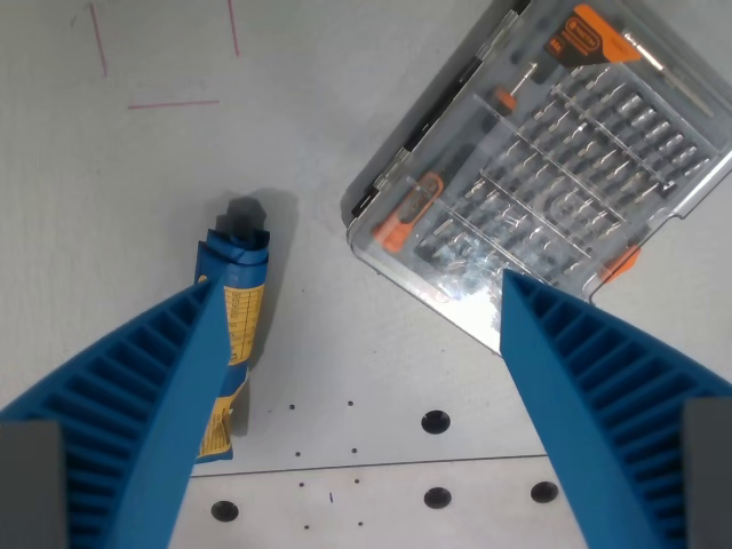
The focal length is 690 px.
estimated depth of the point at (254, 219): 373 millimetres
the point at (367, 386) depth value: 422 millimetres
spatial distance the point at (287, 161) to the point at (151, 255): 93 millimetres
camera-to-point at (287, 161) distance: 359 millimetres
